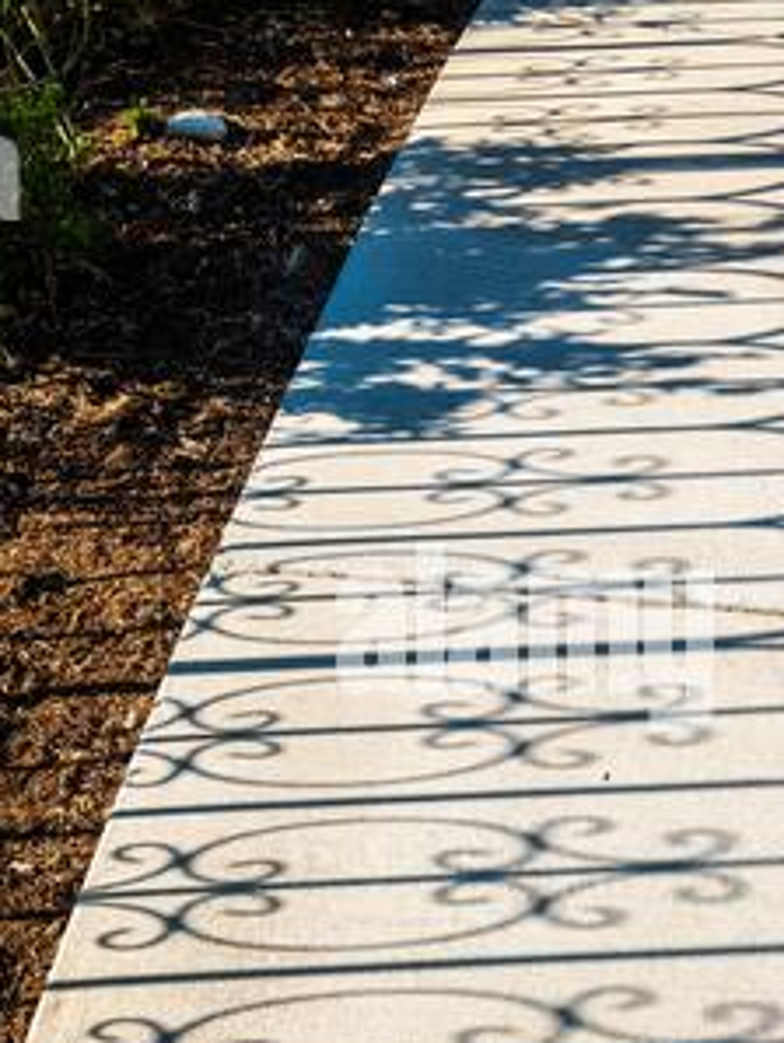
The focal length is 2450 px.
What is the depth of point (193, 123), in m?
7.58
